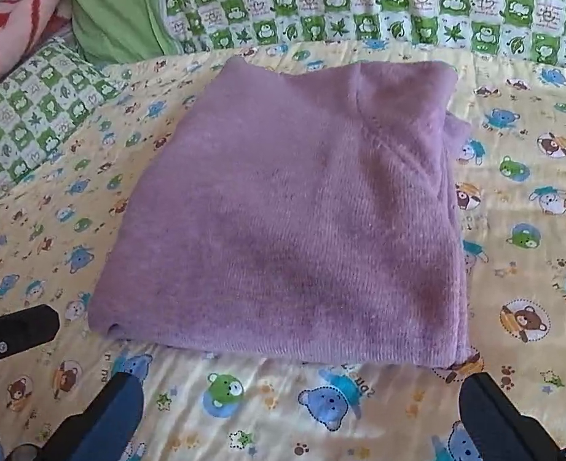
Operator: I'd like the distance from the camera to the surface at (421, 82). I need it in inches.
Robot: 10.3 in
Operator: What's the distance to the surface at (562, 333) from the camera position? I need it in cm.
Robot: 15.9 cm
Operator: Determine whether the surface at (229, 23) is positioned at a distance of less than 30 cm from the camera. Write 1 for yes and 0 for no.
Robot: 0
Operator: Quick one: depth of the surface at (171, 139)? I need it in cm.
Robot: 27.8 cm
